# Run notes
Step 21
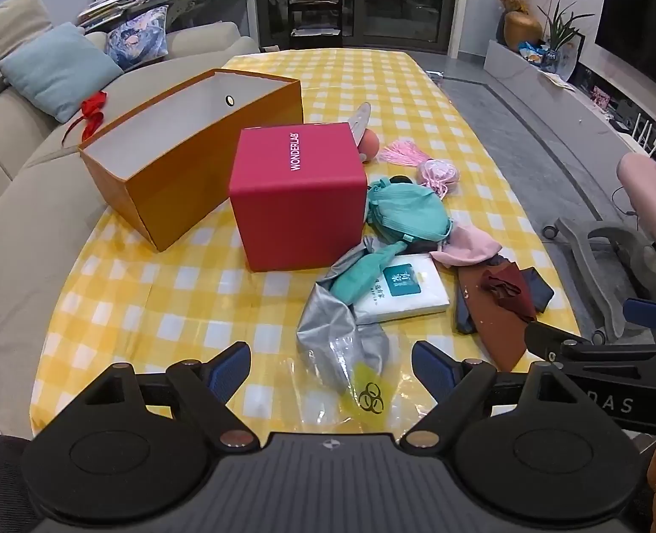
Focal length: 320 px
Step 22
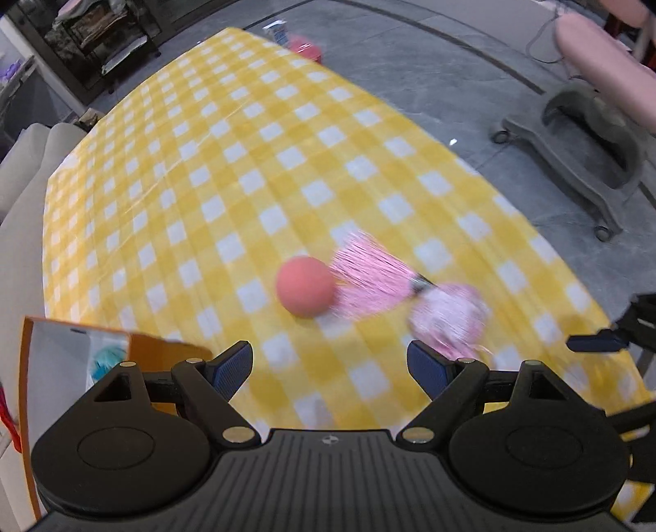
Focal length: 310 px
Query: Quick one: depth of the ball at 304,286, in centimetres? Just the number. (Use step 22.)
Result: 24.4
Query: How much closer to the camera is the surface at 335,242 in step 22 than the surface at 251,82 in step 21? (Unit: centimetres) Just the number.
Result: 18.3
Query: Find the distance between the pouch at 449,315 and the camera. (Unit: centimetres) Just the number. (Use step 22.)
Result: 22.5
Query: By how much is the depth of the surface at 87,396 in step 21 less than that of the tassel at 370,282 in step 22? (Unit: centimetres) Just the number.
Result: 20.3
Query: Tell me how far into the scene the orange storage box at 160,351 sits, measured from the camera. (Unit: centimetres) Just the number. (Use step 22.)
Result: 22.1
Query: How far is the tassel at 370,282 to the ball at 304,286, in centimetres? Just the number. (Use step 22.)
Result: 6.0
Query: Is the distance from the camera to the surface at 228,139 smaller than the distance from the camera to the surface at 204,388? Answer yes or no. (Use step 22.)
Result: No.
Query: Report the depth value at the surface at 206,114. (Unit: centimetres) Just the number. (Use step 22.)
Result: 41.0
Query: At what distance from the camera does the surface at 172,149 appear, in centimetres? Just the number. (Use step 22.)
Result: 39.7
